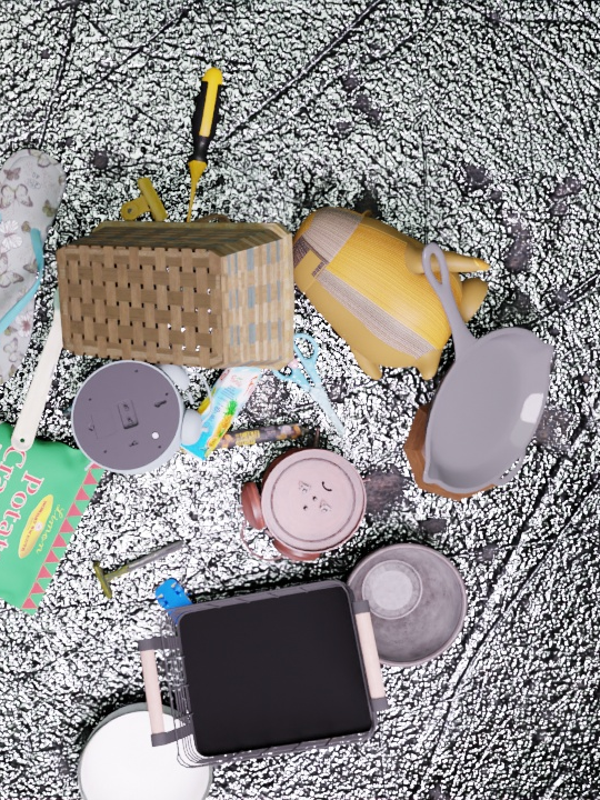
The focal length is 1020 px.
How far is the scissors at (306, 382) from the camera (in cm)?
118.1
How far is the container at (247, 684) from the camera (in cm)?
107.7
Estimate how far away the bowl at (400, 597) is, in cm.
118.8
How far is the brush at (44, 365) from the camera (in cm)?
112.1
